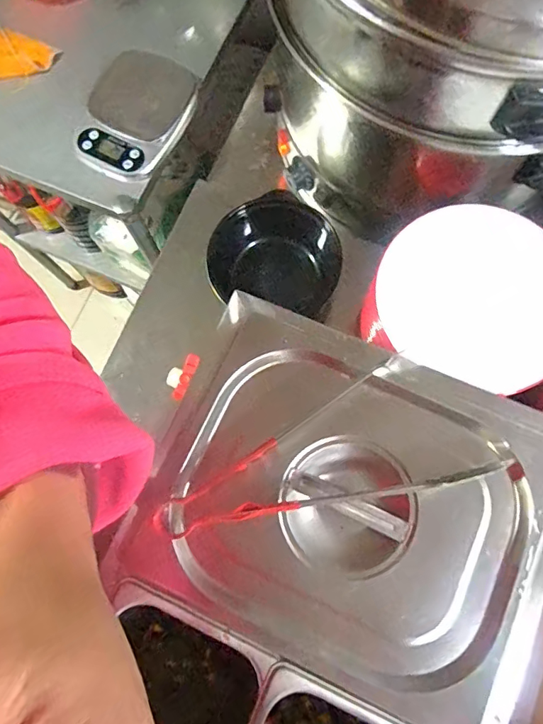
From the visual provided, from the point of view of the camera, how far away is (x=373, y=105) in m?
0.535

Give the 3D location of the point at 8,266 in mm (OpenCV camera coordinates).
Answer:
(-144, -53, 264)

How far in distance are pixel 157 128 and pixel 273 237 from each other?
26.2 centimetres

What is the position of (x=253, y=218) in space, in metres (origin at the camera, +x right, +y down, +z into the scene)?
(-0.026, -0.204, 0.682)

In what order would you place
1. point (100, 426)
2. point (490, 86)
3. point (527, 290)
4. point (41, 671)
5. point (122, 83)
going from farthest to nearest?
point (122, 83) > point (527, 290) > point (490, 86) > point (100, 426) > point (41, 671)

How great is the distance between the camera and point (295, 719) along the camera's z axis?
0.509m

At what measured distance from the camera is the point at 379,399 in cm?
45.9

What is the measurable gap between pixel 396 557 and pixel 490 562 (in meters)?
0.081

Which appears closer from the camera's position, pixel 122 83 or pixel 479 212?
pixel 479 212

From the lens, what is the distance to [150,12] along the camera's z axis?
0.832m

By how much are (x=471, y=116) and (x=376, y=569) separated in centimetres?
45.6

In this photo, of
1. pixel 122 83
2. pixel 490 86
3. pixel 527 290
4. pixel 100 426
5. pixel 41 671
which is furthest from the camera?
pixel 122 83

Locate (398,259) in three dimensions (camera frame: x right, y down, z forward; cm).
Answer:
(14.4, -11.7, 54.7)

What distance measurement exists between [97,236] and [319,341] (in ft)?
2.416

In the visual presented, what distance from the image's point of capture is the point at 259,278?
2.372 ft

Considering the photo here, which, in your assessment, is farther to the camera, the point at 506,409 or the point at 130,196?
the point at 130,196

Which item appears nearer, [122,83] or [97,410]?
[97,410]

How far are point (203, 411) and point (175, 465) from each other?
0.054 m

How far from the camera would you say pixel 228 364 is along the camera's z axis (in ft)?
1.506

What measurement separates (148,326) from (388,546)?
457 mm

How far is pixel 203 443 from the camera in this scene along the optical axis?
0.438m

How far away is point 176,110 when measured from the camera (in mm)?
737

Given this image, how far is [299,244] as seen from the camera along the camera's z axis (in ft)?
2.302
